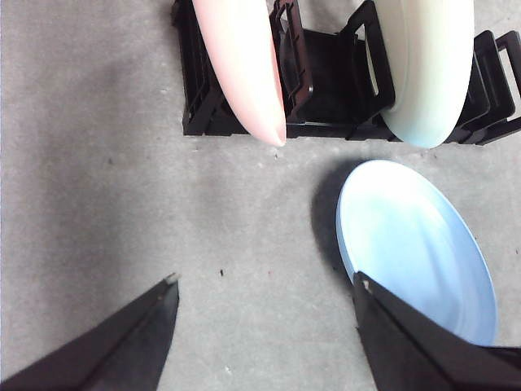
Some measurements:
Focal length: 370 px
**Question:** Alignment to the pale green-white plate at (x=423, y=69), two components please: lateral and vertical.
[1] left 4 inches, then down 2 inches
[2] right 4 inches, then down 2 inches
[3] left 4 inches, then up 2 inches
[4] right 4 inches, then up 2 inches
**Answer:** 4

**Question:** How far sideways, vertically and forward or back is the black plastic dish rack at (x=326, y=82) from the tool tip?
[1] left 2 inches, then up 2 inches, then forward 12 inches
[2] right 2 inches, then up 2 inches, then forward 12 inches
[3] right 2 inches, then down 2 inches, then forward 12 inches
[4] left 2 inches, then down 2 inches, then forward 12 inches
**Answer:** 2

